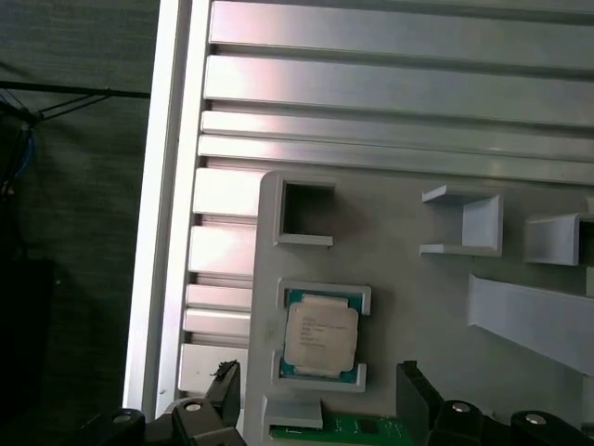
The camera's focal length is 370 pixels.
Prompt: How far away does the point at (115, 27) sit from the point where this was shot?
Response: about 45.1 inches

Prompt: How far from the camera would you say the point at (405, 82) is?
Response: about 9.9 inches

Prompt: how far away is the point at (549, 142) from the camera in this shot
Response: about 9.8 inches

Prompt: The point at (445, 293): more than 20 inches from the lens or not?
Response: no

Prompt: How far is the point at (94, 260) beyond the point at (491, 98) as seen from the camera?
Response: about 33.3 inches

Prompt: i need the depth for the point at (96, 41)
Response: about 45.1 inches

